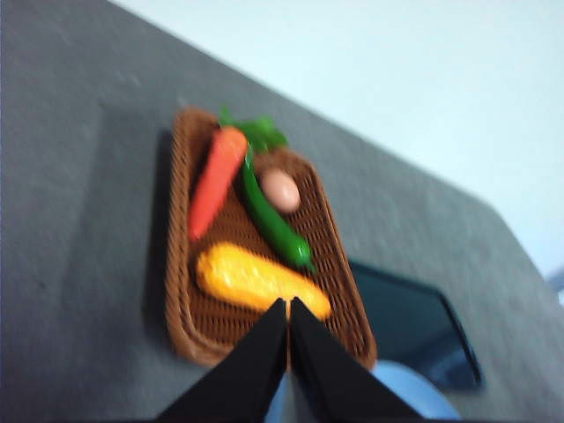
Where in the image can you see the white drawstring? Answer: I don't see any white drawstring in this image.
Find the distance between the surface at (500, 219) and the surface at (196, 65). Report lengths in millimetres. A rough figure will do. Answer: Approximately 935 millimetres
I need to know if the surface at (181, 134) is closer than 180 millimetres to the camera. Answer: No
